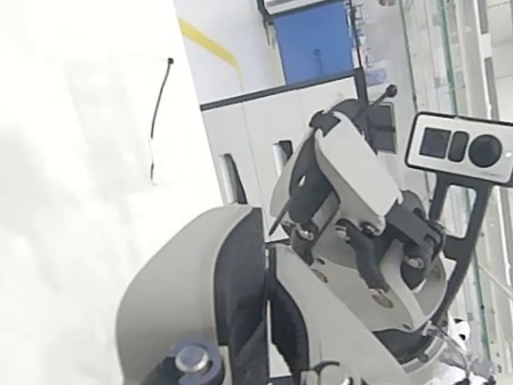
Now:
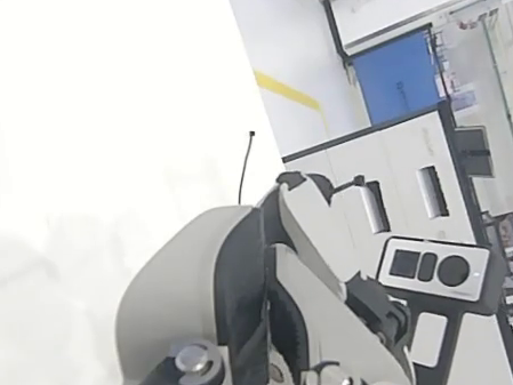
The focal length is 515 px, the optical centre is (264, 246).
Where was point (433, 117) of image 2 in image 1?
[347, 86]
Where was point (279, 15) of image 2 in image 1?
out of view
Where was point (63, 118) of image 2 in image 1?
out of view
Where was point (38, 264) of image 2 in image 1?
out of view
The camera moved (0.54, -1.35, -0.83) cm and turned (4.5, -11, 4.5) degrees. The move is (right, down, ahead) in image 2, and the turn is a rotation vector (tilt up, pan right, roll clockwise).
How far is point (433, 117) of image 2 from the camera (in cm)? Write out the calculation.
In image 1: (347, 86)
Lens distortion: small
With the camera's turn undone = (347, 86) rotated by (-4.5, 11, -4.5) degrees = (438, 113)
Shift in x = 438 - 433 = 5 px, too small to triangulate
Estimated depth: about 114.7 cm
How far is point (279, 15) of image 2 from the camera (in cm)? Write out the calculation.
In image 1: out of view, so can't triangulate
Estimated depth: about 302.7 cm
